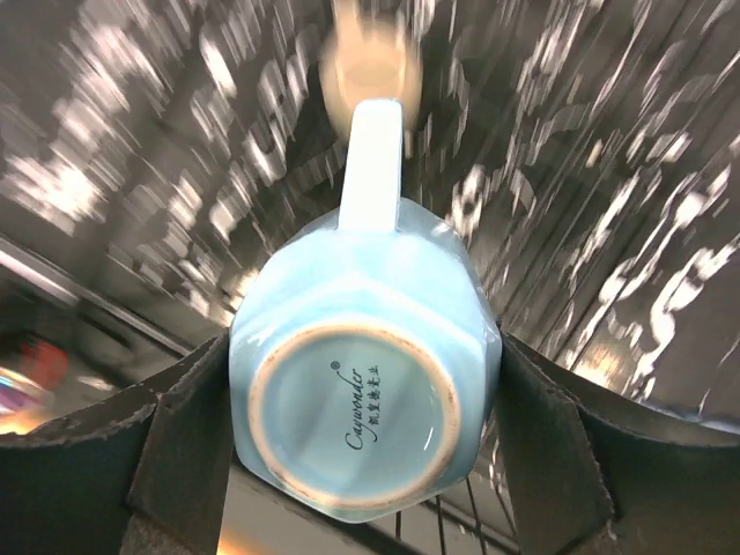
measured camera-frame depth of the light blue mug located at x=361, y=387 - 9.6 centimeters
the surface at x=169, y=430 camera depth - 8.3 centimeters
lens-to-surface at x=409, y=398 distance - 9.6 centimeters
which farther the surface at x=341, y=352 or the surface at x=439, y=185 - the surface at x=439, y=185
